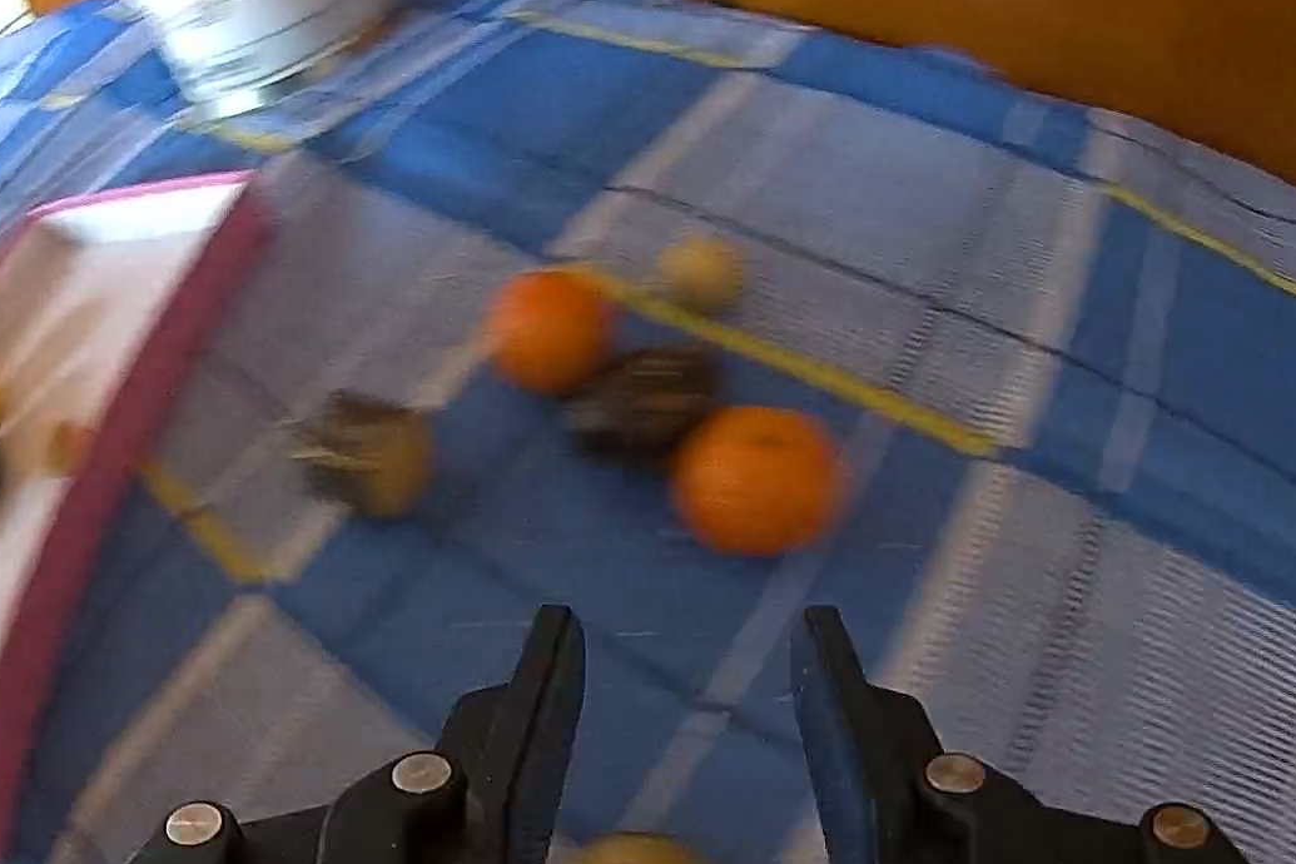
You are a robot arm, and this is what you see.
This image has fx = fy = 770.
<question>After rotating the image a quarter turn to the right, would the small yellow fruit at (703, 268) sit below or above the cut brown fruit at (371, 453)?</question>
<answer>below</answer>
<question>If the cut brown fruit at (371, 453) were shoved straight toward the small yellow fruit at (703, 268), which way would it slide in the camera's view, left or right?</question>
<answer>right</answer>
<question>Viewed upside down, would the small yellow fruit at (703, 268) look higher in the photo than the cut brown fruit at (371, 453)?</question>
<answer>no</answer>
